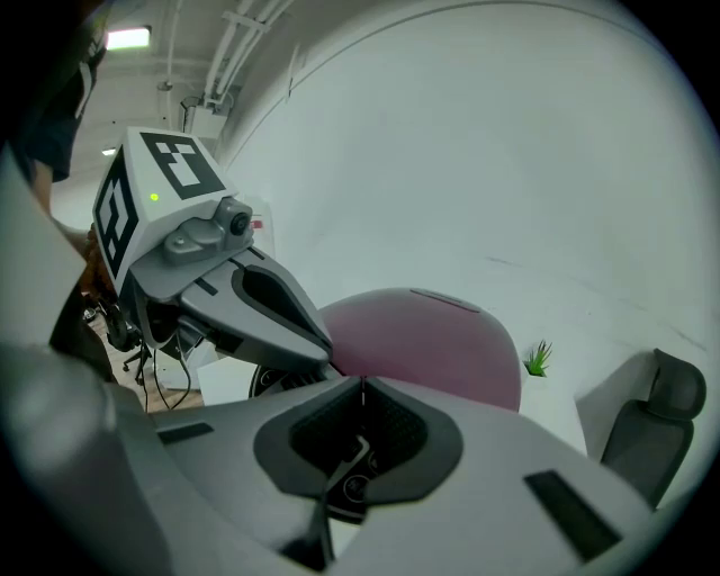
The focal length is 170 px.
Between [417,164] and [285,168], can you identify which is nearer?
[417,164]

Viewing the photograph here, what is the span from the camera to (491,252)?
37.6 centimetres

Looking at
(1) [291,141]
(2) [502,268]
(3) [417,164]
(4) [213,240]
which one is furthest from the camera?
(1) [291,141]

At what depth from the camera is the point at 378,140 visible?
0.493 m

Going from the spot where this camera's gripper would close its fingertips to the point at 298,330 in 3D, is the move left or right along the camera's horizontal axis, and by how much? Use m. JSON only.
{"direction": "left", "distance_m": 0.037}

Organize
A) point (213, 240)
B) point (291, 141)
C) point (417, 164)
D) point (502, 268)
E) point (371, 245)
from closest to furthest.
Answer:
point (213, 240) → point (502, 268) → point (417, 164) → point (371, 245) → point (291, 141)

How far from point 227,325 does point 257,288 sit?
0.054 m

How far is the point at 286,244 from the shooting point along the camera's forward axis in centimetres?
102.5

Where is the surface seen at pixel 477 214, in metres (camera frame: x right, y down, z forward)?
(0.308, -0.203, 0.376)

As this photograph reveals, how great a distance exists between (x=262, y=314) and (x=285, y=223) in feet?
3.578

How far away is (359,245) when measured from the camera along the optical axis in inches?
25.63

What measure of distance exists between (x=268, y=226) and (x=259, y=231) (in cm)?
7.4

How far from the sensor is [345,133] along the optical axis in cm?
56.7

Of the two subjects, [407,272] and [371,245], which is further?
[371,245]

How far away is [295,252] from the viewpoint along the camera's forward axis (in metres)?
0.967

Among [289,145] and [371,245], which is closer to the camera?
[371,245]

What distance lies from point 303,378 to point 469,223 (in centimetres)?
50.3

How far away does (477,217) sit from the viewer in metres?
0.378

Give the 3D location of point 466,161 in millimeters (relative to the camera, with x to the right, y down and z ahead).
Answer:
(288, -356, 354)

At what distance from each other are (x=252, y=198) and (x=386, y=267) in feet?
3.704

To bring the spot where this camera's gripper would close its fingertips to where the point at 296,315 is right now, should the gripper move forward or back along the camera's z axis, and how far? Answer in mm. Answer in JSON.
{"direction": "forward", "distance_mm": 19}

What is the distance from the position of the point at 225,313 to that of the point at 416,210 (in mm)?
537

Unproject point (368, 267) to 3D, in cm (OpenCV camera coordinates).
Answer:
(2.6, -9.0, 64.3)

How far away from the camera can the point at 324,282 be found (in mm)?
838

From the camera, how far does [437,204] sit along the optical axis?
438mm

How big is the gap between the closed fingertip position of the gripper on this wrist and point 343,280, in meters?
0.650

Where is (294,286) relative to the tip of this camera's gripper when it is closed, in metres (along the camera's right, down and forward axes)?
(-0.051, -0.057, 0.032)
